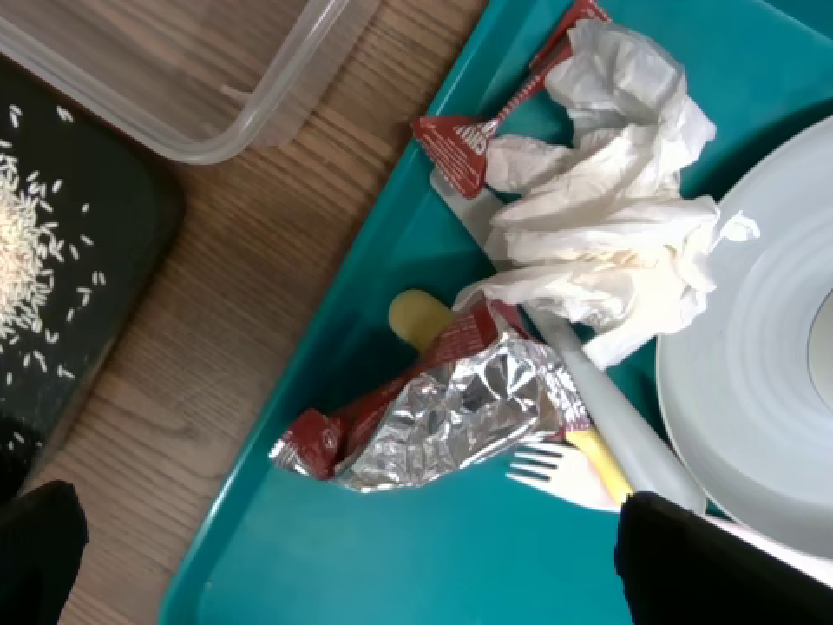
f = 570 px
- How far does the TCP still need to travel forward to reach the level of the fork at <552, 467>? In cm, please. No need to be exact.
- 12 centimetres
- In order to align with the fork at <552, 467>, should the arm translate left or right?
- right
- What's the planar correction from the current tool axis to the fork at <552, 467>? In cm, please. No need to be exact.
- 9 centimetres to the right, then 10 centimetres down
